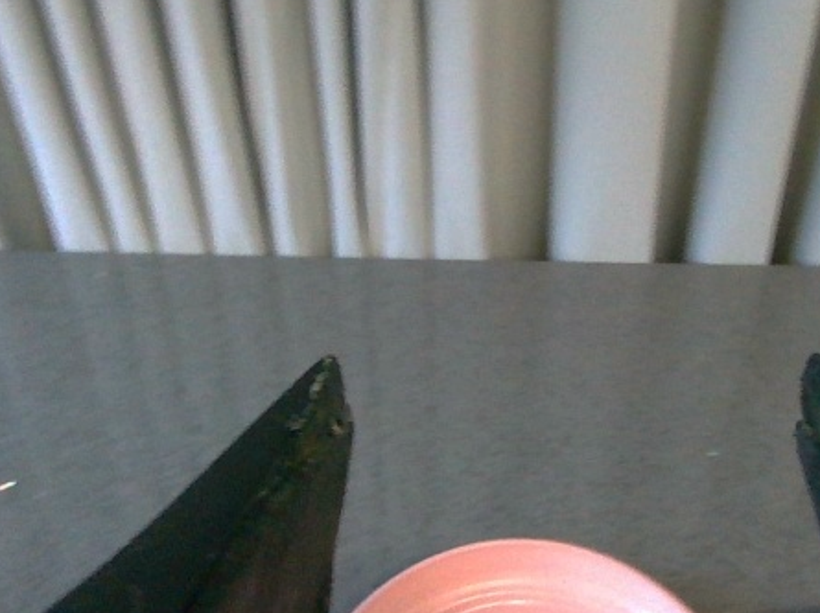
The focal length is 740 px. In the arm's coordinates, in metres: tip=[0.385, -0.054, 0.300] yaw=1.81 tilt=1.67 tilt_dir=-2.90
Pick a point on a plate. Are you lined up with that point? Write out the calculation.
Plate: pixel (516, 588)
Spot straight below the gripper: below the image
Offset right in the image ≈ 0.019 m
Offset up in the image ≈ 0.171 m
Image right, in the arm's axes = (cos(yaw), sin(yaw)) = (cos(1.81), sin(1.81)) = (-0.237, 0.972)
Image up, in the arm's axes = (-sin(yaw), cos(yaw)) = (-0.972, -0.237)
Move = offset right · image right + offset up · image up = 0.019 · (-0.237, 0.972) + 0.171 · (-0.972, -0.237) = (-0.171, -0.022) m
Target = tip + move = (0.385, -0.054) + (-0.171, -0.022) = (0.214, -0.076) m
Distance to move = √((-0.171)² + (-0.022)²) = 0.172 m
Lined up (within 0.02 m)? 0.172 ≥ 0.02, so no
